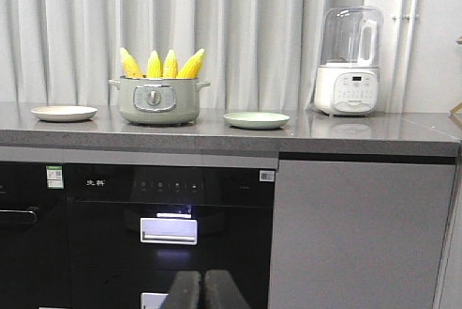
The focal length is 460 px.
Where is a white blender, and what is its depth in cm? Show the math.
Pixel: (347, 88)
Edges: (345, 114), (351, 7)
Apparent size = sqrt((351 - 345)^2 + (114 - 7)^2) = 107 px
Actual size: about 35.7 cm
Distance = focal length * actual size / apparent size = 460 * 35.7 / 107 = 153.5 cm
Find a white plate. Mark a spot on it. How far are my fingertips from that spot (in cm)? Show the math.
Where the fingertips would meet: pixel (204, 305), depth: about 12.0 cm
White plate: pixel (57, 114), depth: about 143.9 cm
Forward = object depth - fingertip depth = 143.9 - 12.0 = 131.9 cm
Right of the fingertips: about -45.4 cm
Down from the fingertips: about -26.1 cm
Straight-line distance = sqrt(forward^2 + right^2 + down^2) = sqrt(131.9^2 + (-45.4)^2 + (-26.1)^2) = 141.9 cm
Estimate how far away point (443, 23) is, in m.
1.697
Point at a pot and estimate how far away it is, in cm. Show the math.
Pixel: (149, 100)
Edges: (158, 124), (159, 79)
Apparent size = sqrt((159 - 158)^2 + (124 - 79)^2) = 45 px
Actual size: about 12.5 cm
Distance = focal length * actual size / apparent size = 460 * 12.5 / 45 = 127.8 cm
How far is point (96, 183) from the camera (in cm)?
129.3
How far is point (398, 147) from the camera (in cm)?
120.3
